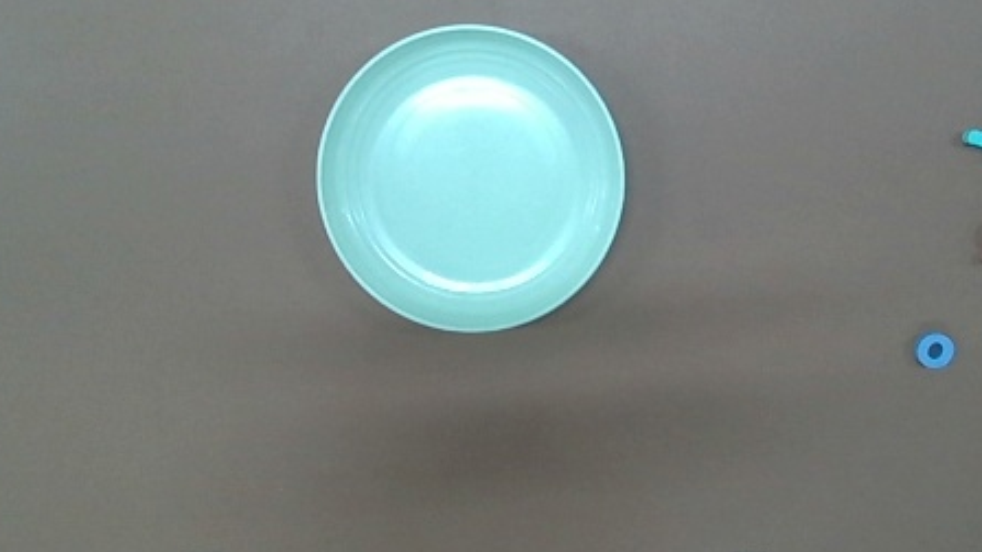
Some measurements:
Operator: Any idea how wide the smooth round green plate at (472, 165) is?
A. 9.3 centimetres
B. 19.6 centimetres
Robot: B
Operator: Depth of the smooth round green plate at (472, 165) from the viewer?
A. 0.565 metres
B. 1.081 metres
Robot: A
